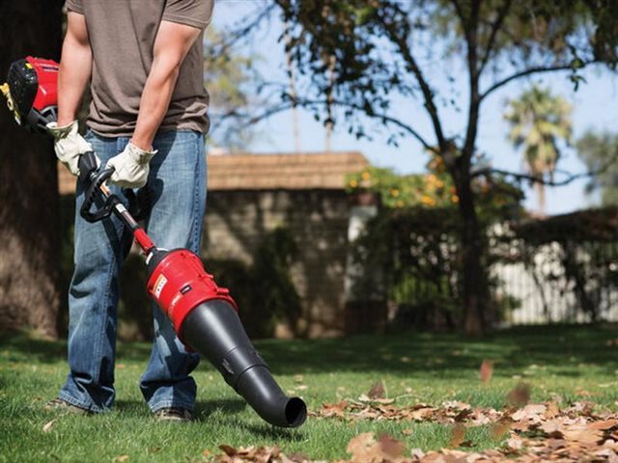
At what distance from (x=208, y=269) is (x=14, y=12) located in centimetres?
525

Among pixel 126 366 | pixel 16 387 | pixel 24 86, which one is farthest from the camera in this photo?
pixel 126 366

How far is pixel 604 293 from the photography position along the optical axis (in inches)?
640

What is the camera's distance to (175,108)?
4336 millimetres

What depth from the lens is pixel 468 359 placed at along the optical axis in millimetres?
10312

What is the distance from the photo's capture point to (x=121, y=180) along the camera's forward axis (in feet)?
13.4

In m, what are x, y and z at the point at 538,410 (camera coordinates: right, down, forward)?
(1.01, 0.79, 4.45)

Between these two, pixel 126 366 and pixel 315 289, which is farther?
pixel 315 289

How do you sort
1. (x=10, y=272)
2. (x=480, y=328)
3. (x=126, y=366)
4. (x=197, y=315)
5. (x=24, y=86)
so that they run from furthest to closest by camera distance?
(x=480, y=328)
(x=10, y=272)
(x=126, y=366)
(x=24, y=86)
(x=197, y=315)

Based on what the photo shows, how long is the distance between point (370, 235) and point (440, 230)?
114 cm

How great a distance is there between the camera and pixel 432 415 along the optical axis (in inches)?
182

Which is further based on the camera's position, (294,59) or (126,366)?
(294,59)

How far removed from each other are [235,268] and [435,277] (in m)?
3.27

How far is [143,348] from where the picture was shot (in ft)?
36.5

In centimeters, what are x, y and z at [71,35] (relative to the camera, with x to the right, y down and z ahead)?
(-102, -85, 436)

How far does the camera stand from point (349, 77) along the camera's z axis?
1171 centimetres

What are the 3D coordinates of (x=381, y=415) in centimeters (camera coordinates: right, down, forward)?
(34, 87, 475)

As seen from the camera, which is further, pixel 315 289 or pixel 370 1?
pixel 315 289

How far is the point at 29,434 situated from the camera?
371cm

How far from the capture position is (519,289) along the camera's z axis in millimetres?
16906

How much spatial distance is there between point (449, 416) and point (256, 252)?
11.2 metres

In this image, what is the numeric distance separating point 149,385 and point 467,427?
4.50 ft

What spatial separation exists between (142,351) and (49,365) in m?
2.46
